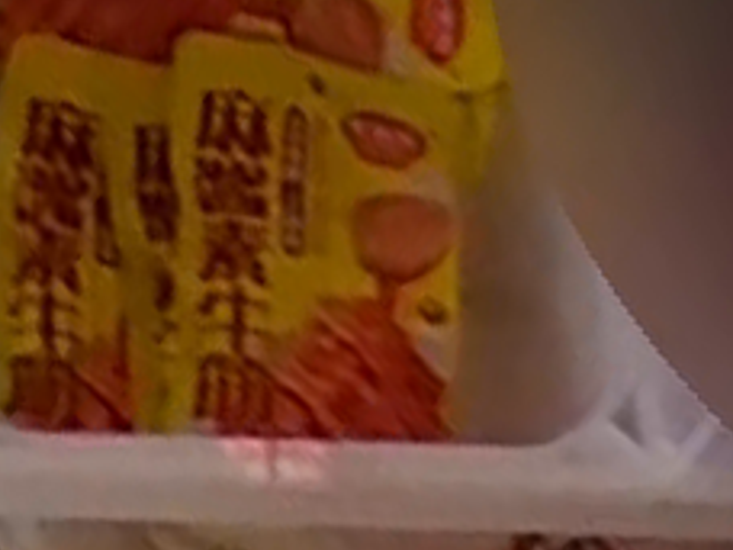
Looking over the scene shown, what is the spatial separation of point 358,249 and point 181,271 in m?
0.056

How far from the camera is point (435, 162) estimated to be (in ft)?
2.177

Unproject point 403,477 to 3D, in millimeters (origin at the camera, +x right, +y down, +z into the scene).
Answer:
(9, 50, 495)

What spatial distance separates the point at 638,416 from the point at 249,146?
18.1cm

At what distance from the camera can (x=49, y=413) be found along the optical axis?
581 millimetres

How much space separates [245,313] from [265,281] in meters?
0.014

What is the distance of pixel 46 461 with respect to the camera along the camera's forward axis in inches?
19.21

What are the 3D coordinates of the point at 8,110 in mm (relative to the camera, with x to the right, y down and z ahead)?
(-114, -52, 624)

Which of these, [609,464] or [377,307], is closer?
[609,464]

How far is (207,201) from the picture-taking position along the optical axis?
0.624 metres

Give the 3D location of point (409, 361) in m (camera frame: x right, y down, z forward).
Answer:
(0.013, 0.027, 0.620)

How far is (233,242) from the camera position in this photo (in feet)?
2.020

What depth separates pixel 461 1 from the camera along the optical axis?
0.684 meters

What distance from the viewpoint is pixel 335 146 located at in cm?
64.6

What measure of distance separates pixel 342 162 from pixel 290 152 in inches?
0.73

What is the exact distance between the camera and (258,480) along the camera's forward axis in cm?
48.6

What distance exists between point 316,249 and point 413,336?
0.041 m

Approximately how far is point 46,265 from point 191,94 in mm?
72

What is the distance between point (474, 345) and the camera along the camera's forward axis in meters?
0.630
